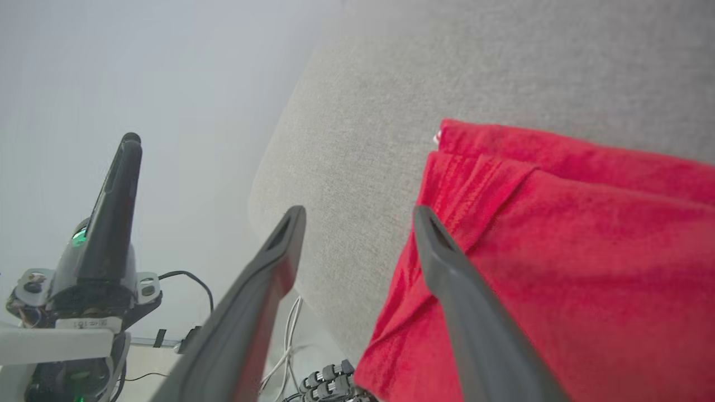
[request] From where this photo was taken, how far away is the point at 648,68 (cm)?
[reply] About 12.0 centimeters from the camera.
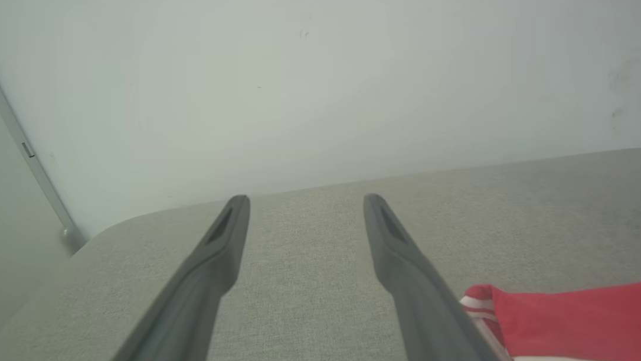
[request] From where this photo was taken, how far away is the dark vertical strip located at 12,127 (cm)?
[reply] About 59.6 centimeters from the camera.
